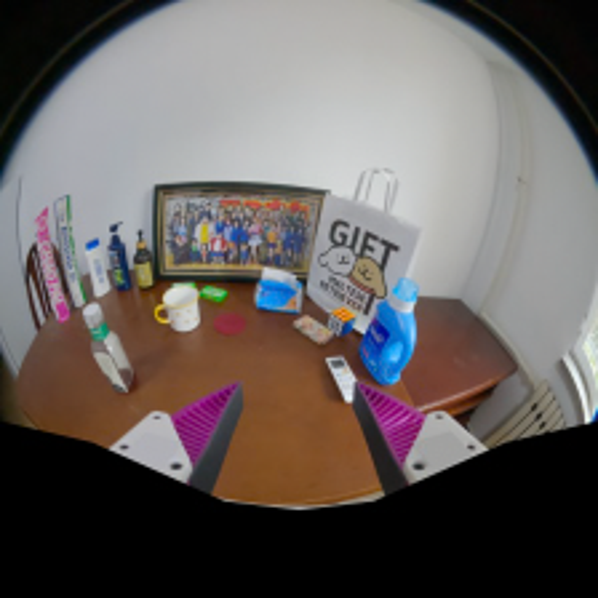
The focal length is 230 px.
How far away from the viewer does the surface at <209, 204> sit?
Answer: about 26.9 inches
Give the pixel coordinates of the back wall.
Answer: <268, 108>
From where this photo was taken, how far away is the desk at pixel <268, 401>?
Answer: about 17.0 inches
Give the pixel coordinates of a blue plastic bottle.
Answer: <391, 332>
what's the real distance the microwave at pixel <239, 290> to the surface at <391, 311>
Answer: not visible
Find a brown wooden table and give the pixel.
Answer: <268, 455>
